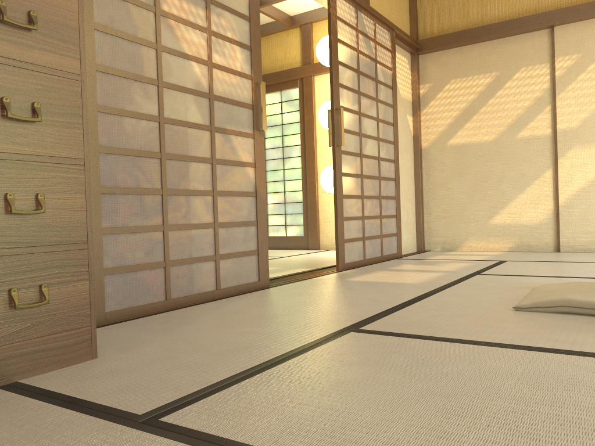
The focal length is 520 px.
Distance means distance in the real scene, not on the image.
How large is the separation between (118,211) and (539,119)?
14.6ft

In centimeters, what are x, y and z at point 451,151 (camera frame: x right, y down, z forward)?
(170, -79, 569)

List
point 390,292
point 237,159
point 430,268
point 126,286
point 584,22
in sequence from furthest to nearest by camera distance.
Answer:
point 584,22 > point 430,268 > point 237,159 > point 390,292 > point 126,286

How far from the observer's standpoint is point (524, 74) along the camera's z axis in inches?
207

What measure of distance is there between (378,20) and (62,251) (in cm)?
406

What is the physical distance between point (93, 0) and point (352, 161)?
2.52m

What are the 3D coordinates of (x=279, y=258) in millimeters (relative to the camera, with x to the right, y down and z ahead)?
(-189, 374, 5484)

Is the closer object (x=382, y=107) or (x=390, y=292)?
(x=390, y=292)

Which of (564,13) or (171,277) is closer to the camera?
(171,277)

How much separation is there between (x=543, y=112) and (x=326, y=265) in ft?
9.02

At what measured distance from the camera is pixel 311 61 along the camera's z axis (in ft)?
21.5

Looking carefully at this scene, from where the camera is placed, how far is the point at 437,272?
12.3 ft

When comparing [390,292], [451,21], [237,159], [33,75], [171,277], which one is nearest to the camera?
[33,75]

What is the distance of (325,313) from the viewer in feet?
7.58

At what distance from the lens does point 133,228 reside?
241 cm

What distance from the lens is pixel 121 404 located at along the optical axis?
4.11 feet

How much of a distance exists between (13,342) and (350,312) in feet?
4.43

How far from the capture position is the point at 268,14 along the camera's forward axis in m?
6.25

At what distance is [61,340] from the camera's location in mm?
1581

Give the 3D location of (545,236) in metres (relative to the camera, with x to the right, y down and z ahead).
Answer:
(2.50, 0.13, 5.20)

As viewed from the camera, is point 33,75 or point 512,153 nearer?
point 33,75

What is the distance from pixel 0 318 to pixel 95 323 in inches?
12.1

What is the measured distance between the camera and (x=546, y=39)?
5.14 m
